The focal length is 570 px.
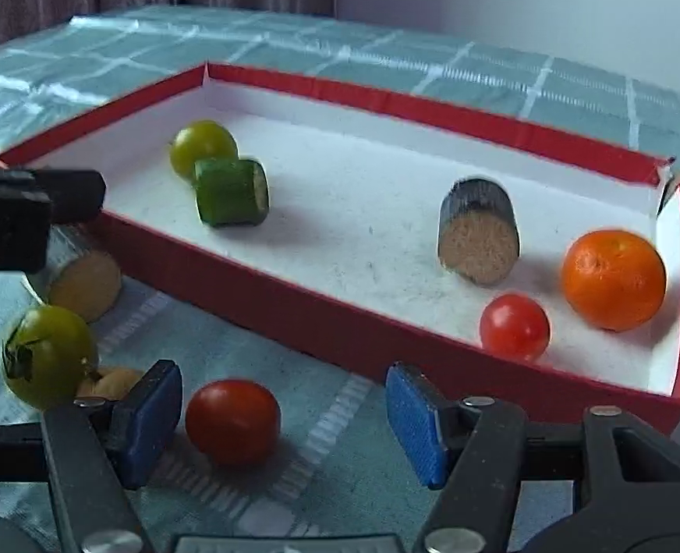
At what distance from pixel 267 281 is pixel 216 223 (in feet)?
0.276

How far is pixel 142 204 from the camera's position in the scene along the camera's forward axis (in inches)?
11.30

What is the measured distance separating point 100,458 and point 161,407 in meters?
0.036

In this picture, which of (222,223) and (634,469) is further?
(222,223)

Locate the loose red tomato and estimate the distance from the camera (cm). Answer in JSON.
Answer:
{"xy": [232, 420], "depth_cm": 15.5}

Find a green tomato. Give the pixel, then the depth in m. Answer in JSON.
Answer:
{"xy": [49, 354], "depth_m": 0.162}

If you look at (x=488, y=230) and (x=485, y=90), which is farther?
(x=485, y=90)

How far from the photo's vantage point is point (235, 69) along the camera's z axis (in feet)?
1.251

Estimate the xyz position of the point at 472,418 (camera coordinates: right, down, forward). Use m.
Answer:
(0.023, 0.024, 0.096)

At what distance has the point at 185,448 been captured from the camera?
0.567 feet

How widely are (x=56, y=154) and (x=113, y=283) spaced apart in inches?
4.88

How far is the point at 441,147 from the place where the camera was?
0.340 metres

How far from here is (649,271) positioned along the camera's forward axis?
0.208m

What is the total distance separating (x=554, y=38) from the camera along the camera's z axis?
1.063m

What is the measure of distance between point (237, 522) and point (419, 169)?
9.10 inches

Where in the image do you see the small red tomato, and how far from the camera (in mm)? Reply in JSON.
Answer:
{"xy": [514, 327], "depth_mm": 197}

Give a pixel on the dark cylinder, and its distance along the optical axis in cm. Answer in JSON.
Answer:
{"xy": [477, 232], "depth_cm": 23.5}

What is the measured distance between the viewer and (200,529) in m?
0.150

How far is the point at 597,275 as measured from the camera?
21.4cm

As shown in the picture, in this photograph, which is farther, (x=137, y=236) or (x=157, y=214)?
(x=157, y=214)

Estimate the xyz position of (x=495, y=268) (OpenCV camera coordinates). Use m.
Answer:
(0.066, -0.003, 0.241)
